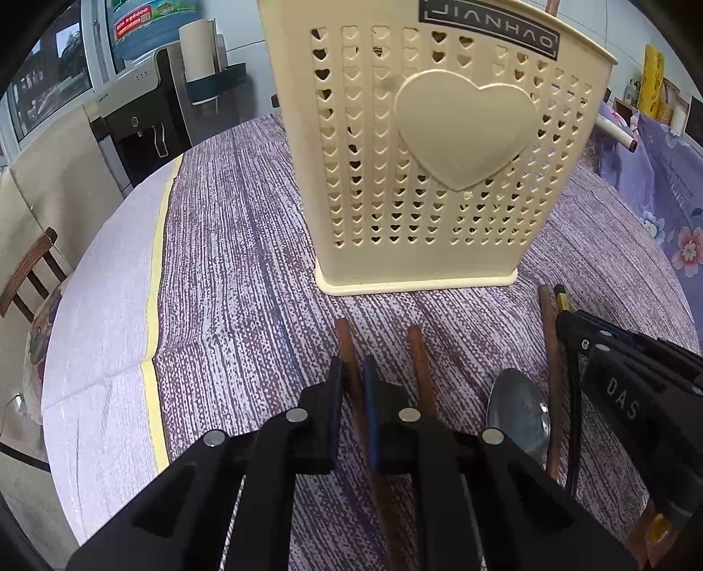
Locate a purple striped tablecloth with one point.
x=246, y=286
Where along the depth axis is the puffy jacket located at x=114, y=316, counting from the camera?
I don't see any puffy jacket in this image.
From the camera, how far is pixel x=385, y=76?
62 millimetres
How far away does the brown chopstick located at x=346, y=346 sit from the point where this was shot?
133 millimetres
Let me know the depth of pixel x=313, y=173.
93 millimetres
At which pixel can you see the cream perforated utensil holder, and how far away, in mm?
x=439, y=153, 85 millimetres
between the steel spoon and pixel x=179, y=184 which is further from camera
pixel x=179, y=184
